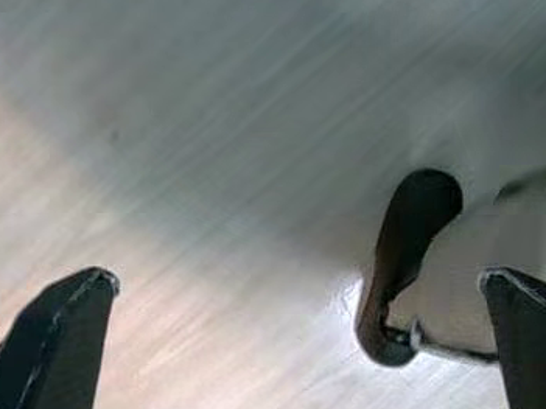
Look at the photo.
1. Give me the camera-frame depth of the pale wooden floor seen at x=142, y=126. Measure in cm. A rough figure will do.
It's about 61 centimeters away.
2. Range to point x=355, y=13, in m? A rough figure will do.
About 0.60 meters from the camera.
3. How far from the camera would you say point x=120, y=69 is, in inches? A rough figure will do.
Looks like 24 inches.
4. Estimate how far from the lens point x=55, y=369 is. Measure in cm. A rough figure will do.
Roughly 8 centimeters from the viewpoint.
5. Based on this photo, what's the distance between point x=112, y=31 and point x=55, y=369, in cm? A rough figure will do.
Around 57 centimeters.
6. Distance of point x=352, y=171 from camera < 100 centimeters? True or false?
true
